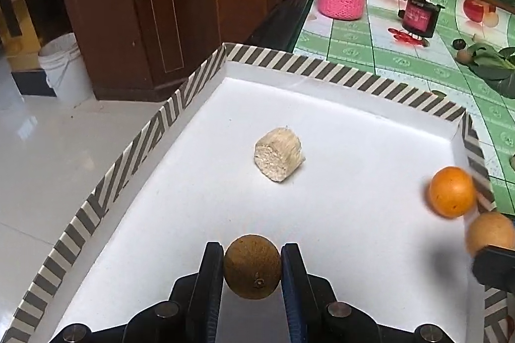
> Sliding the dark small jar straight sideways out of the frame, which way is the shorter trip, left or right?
right
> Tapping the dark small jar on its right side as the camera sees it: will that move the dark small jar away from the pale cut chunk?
no
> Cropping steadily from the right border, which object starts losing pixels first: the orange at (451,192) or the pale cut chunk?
the orange
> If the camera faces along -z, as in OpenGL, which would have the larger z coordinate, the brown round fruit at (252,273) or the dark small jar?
the brown round fruit
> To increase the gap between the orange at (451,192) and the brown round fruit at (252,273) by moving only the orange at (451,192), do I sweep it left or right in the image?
right
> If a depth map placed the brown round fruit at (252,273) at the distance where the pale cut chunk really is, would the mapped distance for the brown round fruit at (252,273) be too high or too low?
too high
